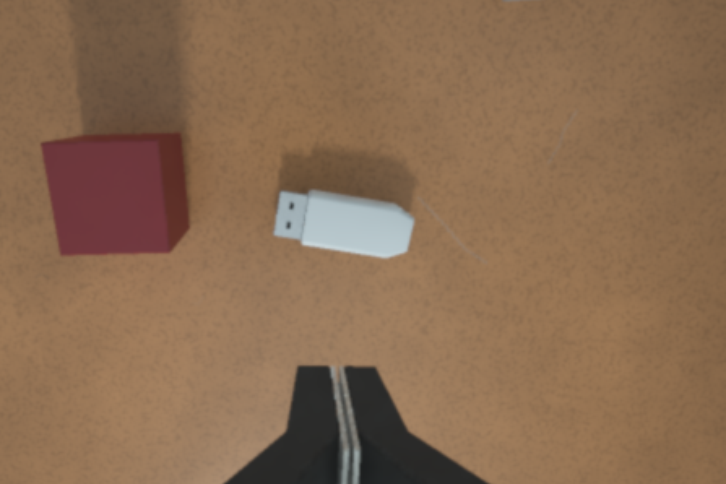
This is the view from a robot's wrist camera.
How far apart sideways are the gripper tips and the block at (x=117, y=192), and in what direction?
left: 5.5 cm
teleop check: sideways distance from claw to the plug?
right: 0.7 cm
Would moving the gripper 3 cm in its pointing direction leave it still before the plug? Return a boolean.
true
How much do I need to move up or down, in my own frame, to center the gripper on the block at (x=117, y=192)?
up: 3.6 cm
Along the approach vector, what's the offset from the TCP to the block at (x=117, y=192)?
4.6 cm
